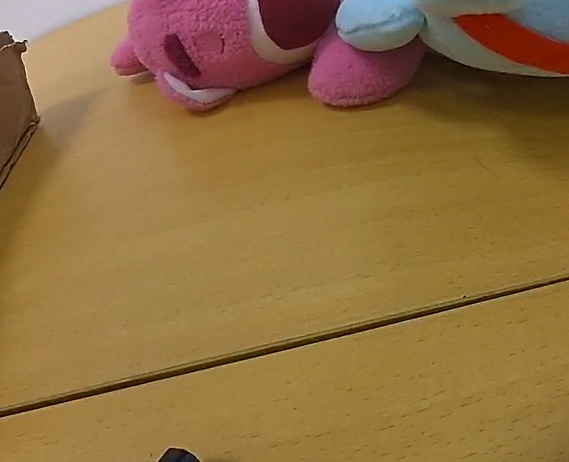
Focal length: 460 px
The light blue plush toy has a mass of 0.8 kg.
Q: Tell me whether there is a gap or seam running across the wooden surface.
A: Yes, a dark seam runs across it.
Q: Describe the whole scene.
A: A pink plush toy and a light blue one with a red-orange stripe lie at the far side of a wooden surface with a dark seam running across it. Part of a brown cardboard-like object shows at the left edge, and a small dark object pokes in at the bottom.
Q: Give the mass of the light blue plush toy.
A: 0.8 kg
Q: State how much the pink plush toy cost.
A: Can't tell from the photo.
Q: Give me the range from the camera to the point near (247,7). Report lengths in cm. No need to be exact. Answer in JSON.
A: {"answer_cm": 21}
